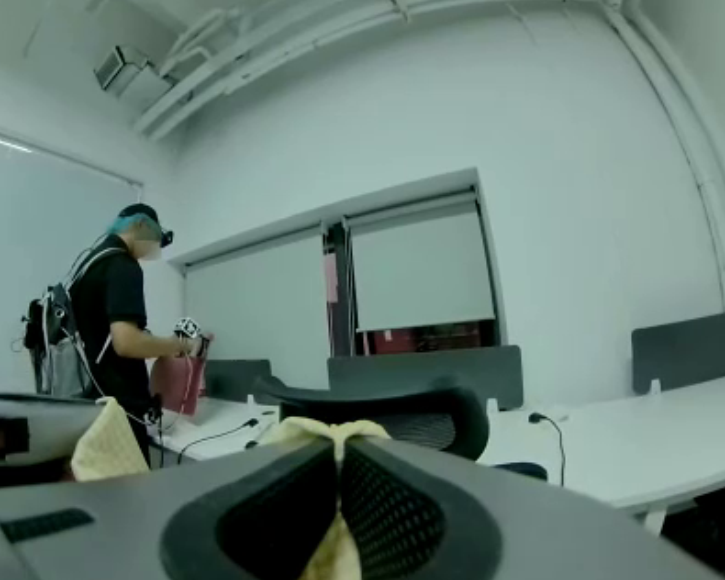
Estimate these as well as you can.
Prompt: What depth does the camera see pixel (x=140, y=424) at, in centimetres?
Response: Roughly 77.8 cm

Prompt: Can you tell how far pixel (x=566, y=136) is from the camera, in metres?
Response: Roughly 1.007 m

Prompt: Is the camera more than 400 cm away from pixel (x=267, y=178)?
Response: Nope

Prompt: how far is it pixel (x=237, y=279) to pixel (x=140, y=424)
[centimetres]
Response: Roughly 110.3 cm

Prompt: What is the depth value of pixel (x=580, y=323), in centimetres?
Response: Roughly 92.5 cm

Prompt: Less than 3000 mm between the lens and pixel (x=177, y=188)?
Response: Yep

